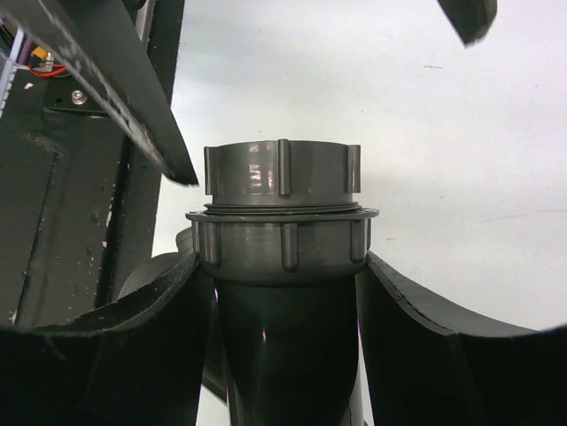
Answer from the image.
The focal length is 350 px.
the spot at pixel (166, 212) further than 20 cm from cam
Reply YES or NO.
YES
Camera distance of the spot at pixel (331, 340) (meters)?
0.114 m
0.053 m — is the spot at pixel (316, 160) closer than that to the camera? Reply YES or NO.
NO
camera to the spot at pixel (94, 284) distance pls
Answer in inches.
12.1 in
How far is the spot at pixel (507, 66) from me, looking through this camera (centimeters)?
45.6 cm
